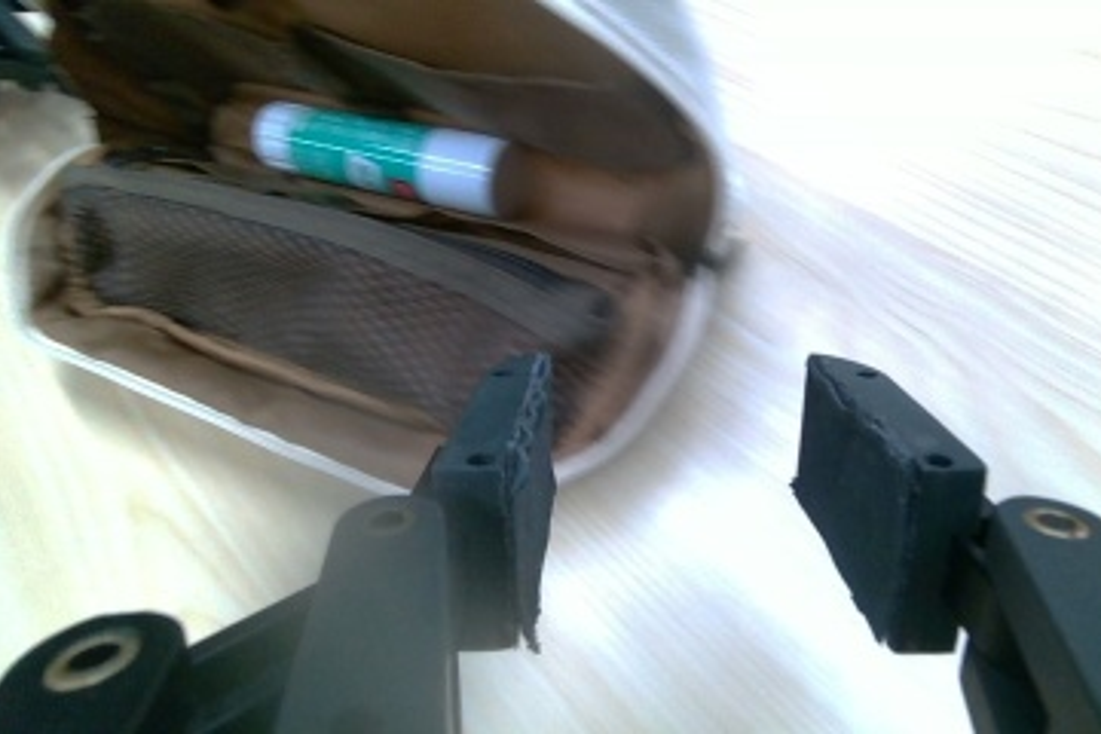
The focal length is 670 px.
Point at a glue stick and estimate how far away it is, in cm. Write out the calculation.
Location: (441, 166)
Edge pixels: (379, 191), (393, 119)
Span in pixels = √((393 - 379)² + (191 - 119)²) = 73 px
True span ≈ 2.3 cm
Distance = focal length × true span / span in pixels = 670 × 2.3 / 73 = 21.1 cm
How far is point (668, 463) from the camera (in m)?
0.18
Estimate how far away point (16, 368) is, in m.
0.23
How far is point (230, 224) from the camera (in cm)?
18.1
